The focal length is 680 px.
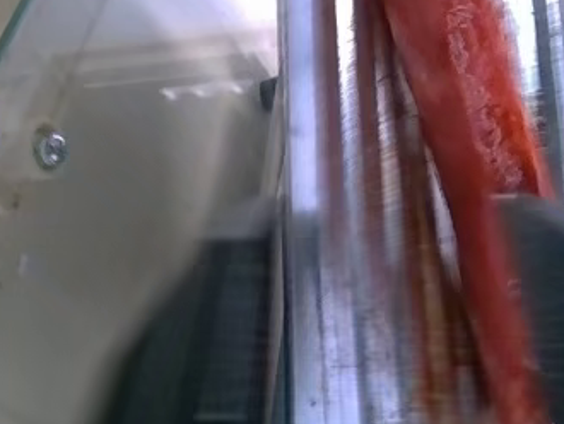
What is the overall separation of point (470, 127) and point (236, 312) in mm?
56

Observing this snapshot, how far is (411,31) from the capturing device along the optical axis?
0.113m

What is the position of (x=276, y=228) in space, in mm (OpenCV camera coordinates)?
(-1, 2, 95)

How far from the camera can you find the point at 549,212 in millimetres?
98

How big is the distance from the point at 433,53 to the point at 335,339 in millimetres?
51

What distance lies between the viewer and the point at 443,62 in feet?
0.367

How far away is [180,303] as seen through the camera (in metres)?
0.077

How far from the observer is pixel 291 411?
0.093 meters

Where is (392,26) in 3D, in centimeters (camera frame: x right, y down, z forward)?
(1.9, -3.2, 11.6)

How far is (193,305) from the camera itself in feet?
0.252

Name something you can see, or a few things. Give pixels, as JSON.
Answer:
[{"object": "door", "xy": [14, 202]}]

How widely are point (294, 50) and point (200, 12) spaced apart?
0.239 m

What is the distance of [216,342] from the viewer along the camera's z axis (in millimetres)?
73

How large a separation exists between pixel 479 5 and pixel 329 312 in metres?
0.060

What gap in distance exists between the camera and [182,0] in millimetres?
315
